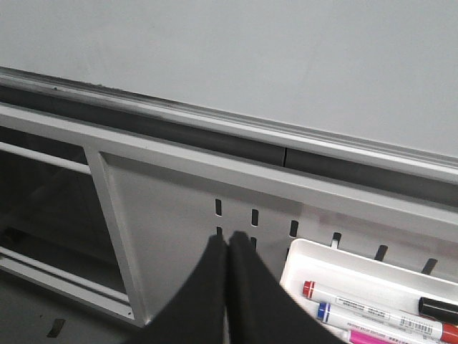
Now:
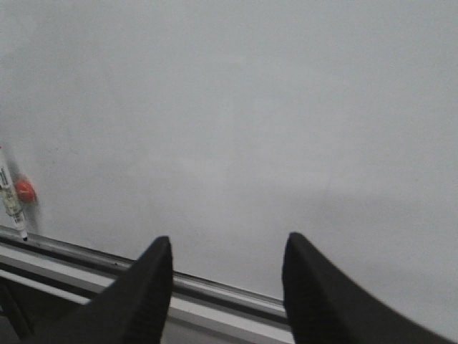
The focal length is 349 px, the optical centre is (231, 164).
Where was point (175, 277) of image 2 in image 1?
[126, 100]
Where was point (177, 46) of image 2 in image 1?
out of view
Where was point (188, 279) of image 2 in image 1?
[144, 102]
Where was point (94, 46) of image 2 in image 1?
out of view
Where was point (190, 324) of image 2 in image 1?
[150, 168]
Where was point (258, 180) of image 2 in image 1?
out of view
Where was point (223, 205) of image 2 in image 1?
out of view
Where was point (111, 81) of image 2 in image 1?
out of view
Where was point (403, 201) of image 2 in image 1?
out of view
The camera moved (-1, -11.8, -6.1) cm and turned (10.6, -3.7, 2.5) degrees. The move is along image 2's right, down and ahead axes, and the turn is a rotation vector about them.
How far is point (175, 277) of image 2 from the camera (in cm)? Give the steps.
Match in image 1: (126, 100)
Lens distortion: small
Without the rotation = (126, 100) rotated by (-10.6, 3.7, -2.5) degrees = (150, 170)
Parallax in y = 170 − 277 = -107 px
Pixels from centre = 170 − 164 = 6 px
Depth = (focal length × move down − pixels from centre × move ahead) / parallax = (349 × (-11.8) − 6 × (-6.1)) / (-107) = (-4118.2 − (-36.6)) / (-107) = -4081.6 / (-107) = 38.1 cm
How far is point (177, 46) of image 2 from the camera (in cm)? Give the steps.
Match in image 1: out of view, so can't triangulate
Depth by eye ≈ 26.3 cm
